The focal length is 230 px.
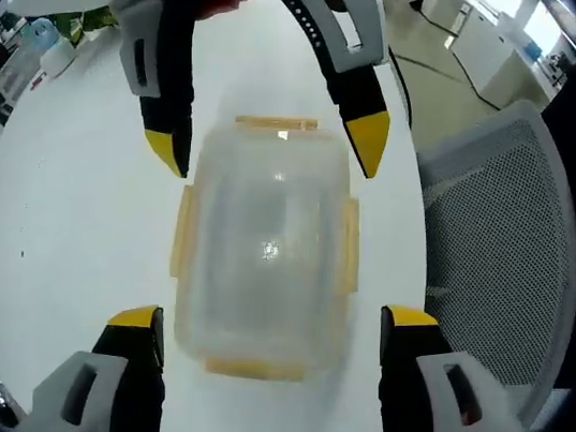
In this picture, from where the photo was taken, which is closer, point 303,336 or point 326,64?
point 326,64

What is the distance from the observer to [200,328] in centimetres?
18.7

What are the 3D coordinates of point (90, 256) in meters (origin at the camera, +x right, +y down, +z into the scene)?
(-0.237, 0.054, 0.194)

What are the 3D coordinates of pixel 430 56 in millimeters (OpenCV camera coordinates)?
(1458, -1566, 1507)

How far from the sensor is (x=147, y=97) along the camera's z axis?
10.1 centimetres

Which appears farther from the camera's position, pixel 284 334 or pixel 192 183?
pixel 192 183

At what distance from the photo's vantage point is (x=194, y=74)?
0.869 feet

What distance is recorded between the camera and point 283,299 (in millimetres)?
199

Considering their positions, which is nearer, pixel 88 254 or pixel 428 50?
pixel 88 254

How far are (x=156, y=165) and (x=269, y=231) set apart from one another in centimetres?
15.3

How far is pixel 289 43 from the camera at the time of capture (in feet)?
0.949

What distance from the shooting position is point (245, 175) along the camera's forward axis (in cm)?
22.7

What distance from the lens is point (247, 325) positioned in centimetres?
19.1

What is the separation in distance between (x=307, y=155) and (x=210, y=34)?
12.27 inches

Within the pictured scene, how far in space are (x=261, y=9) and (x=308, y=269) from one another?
0.503m

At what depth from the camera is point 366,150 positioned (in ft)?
0.381

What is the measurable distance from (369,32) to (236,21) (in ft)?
1.339
